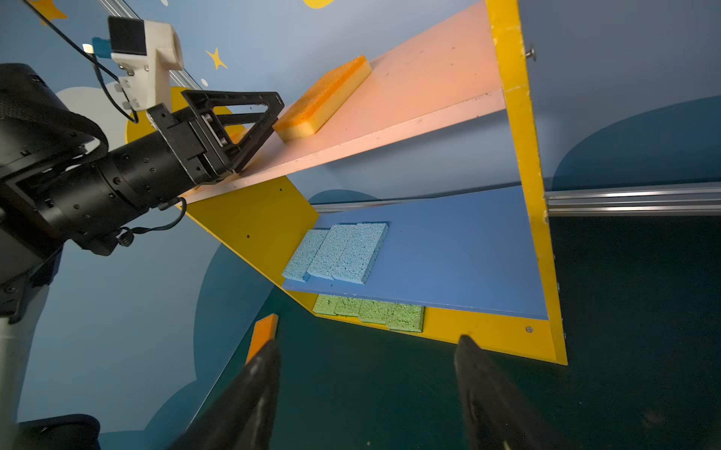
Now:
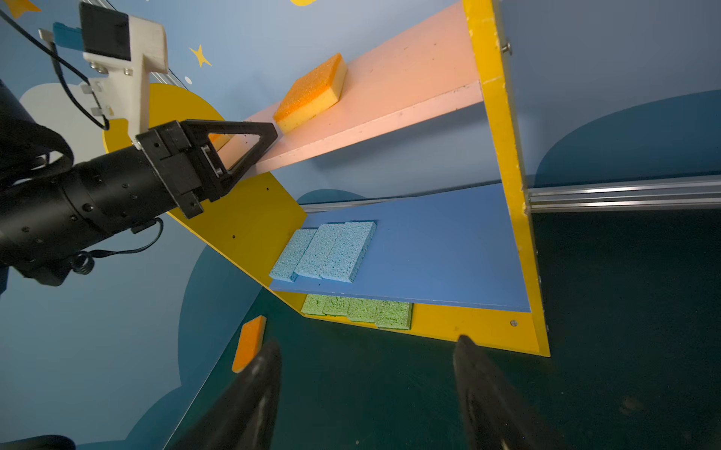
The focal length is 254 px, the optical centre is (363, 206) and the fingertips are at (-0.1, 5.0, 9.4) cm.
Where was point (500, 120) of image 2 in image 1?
[522, 127]
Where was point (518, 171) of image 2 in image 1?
[539, 179]
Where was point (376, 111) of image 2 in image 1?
[394, 116]
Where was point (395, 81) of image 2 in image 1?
[415, 86]
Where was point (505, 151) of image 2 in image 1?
[527, 158]
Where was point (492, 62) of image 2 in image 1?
[516, 70]
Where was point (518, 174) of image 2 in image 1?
[540, 181]
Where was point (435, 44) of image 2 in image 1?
[453, 47]
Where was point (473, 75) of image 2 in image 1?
[496, 83]
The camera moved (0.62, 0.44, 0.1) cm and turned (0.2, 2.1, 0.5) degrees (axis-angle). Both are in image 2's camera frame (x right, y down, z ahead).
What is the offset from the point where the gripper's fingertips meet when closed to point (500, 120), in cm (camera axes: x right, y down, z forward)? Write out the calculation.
Same point in image 1: (522, 127)
Lens distortion: small
With the camera's turn undone = (522, 127) rotated by (-0.2, -2.1, -0.5) degrees = (508, 128)
Disparity in x = 508 - 500 = 8 px, too small to triangulate
Depth: about 15.1 cm
Right of the camera: about 8.1 cm
Down from the camera: about -4.8 cm
Offset = (right, down, depth) - fingertips = (8.1, -4.8, 15.1) - (-0.1, 5.0, 9.4) = (8.2, -9.8, 5.7) cm
Between the fingers? no
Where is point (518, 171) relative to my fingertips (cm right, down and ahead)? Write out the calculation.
Same point in image 1: (539, 179)
Lens distortion: small
With the camera's turn undone = (539, 179) rotated by (-0.2, -2.1, -0.5) degrees = (525, 179)
Disparity in y = 179 - 171 = 8 px, too small to triangulate
Depth: about 17.1 cm
Right of the camera: about 10.4 cm
Down from the camera: about -2.2 cm
Offset = (right, down, depth) - fingertips = (10.4, -2.2, 17.1) - (-0.1, 5.0, 9.4) = (10.5, -7.2, 7.7) cm
Between the fingers? no
